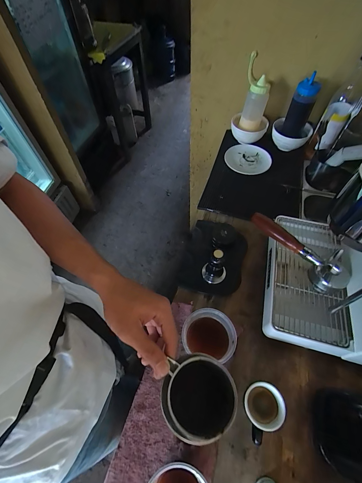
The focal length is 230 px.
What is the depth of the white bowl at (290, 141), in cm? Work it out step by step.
Edge pixels: (271, 133), (312, 133)
Actual size ≈ 14.9 cm
Size in the image = 312 - 271 = 41 px
Distance = focal length × actual size / size in the image = 230 × 14.9 / 41 = 83.6 cm
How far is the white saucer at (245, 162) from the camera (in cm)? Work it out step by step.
Edge pixels: (224, 156), (272, 162)
Actual size ≈ 16.8 cm
Size in the image = √((272 - 224)² + (162 - 156)²) = 48 px
Distance = focal length × actual size / size in the image = 230 × 16.8 / 48 = 80.5 cm
